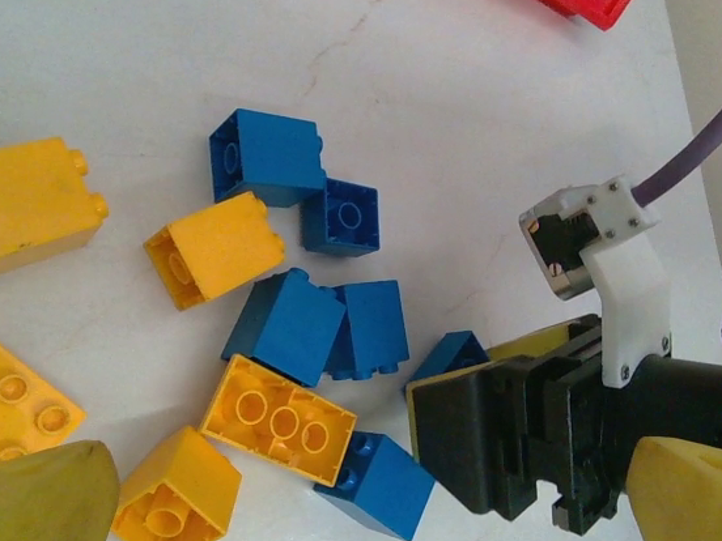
Give me the range from the camera to the legos located at (297, 329).
[A] 20.8 cm
[B] 9.9 cm
A
From this vantage point, how far off is the spot at pixel (594, 502)?
[A] 6.9 cm
[B] 31.4 cm
[C] 19.0 cm
[D] 11.5 cm
C
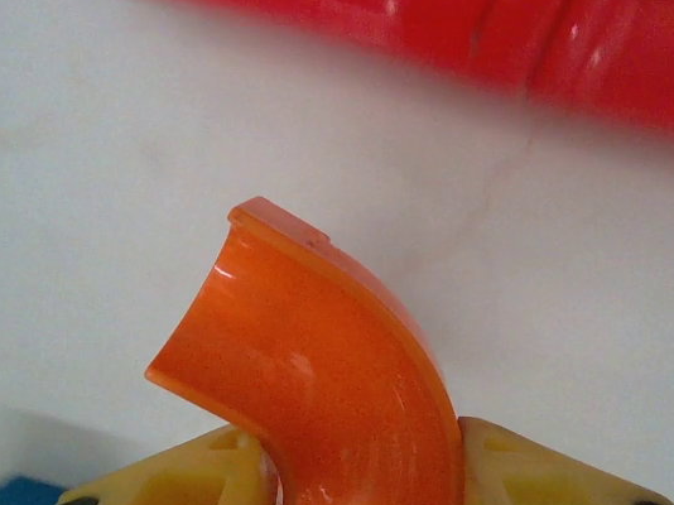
Give me the range from the camera to the orange curved lego located at (336, 395).
[A] 15.4 cm
[B] 1.8 cm
[C] 3.7 cm
[D] 7.5 cm
D
From this vantage point, how far off is the spot at pixel (672, 384)?
[A] 9.2 cm
[B] 15.1 cm
B
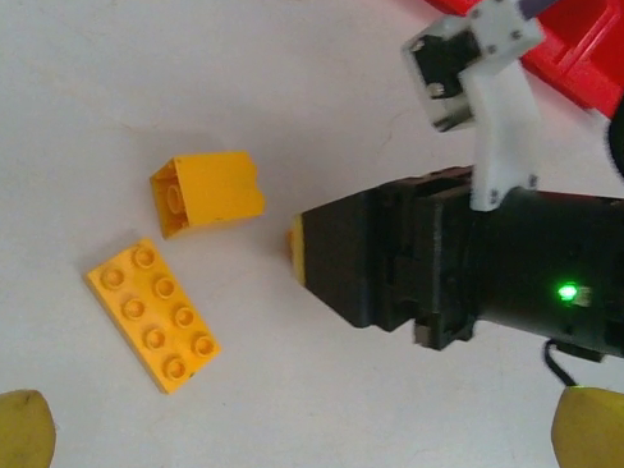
Give me the range from the camera to the flat two-by-four plate located at (154, 317).
[A] 45.2 cm
[B] 21.8 cm
B
From this vantage point, how far off is the spot at pixel (302, 109)?
[A] 30.7 cm
[B] 56.9 cm
A
